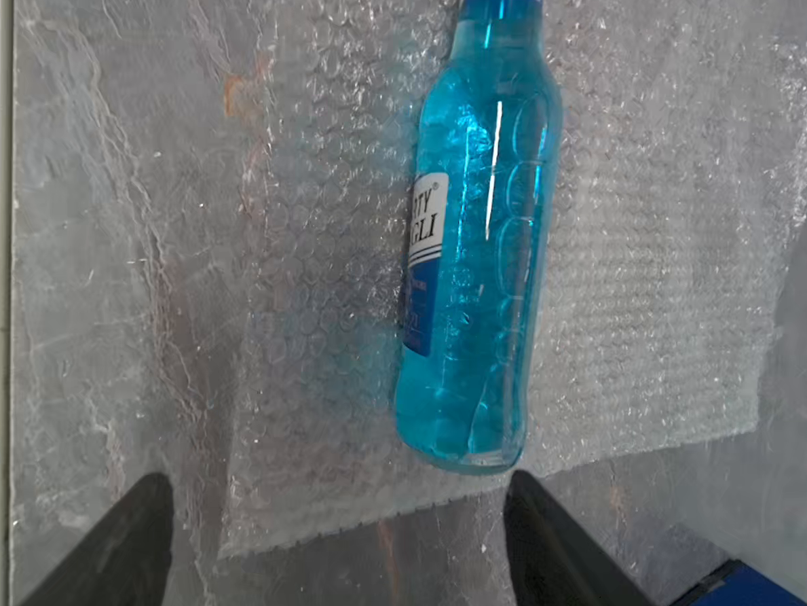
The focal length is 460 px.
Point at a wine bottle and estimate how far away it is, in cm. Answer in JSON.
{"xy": [480, 250], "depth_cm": 16.5}
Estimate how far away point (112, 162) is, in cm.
15.1
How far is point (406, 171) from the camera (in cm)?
20.0
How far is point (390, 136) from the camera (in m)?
0.19
